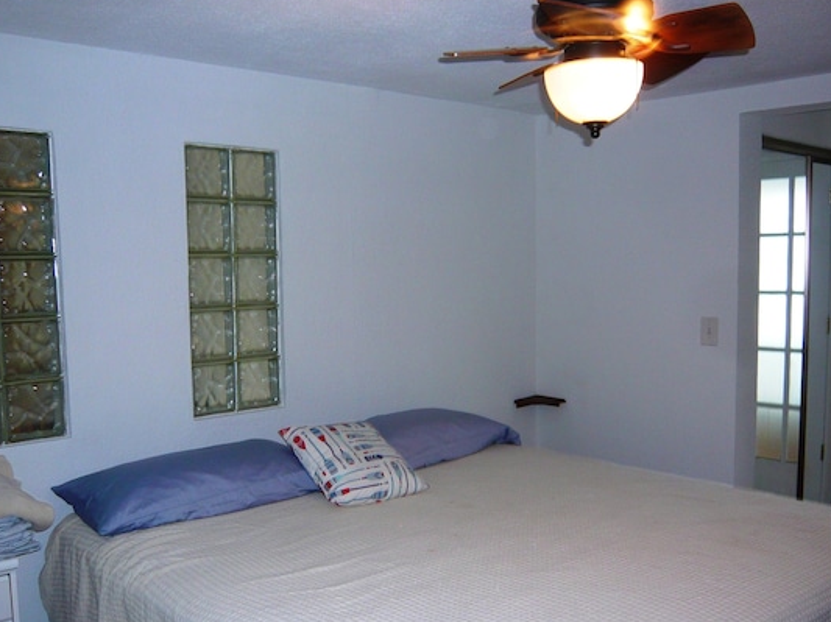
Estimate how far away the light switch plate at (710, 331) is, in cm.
348.0
